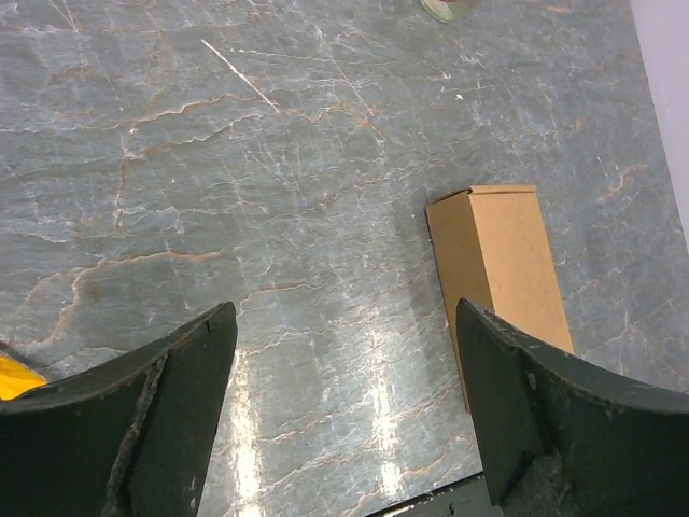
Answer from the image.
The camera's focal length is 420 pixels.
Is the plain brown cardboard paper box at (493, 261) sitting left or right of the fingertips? Right.
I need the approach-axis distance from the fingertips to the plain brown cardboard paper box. 12.9 cm.
